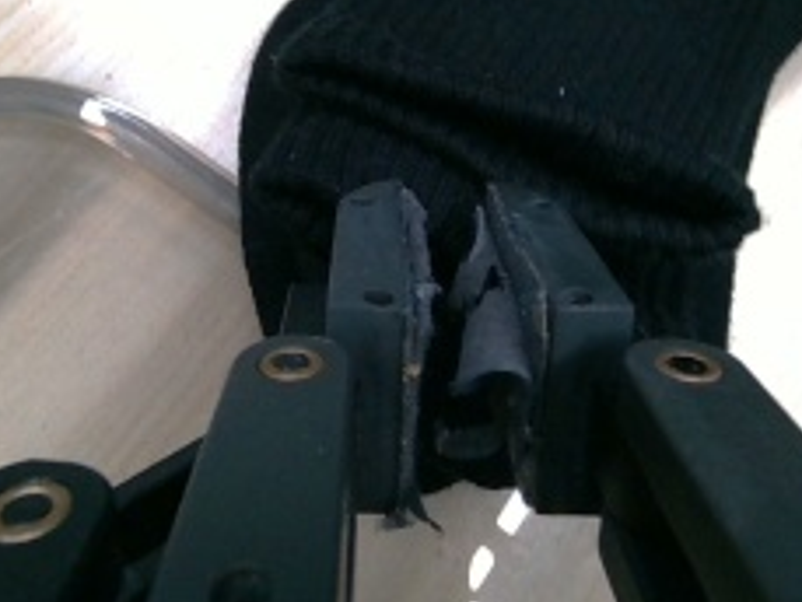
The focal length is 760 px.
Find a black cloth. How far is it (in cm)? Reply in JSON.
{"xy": [541, 36], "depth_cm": 13.6}
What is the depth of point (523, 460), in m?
0.080
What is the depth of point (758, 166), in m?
0.155
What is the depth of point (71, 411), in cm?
12.1
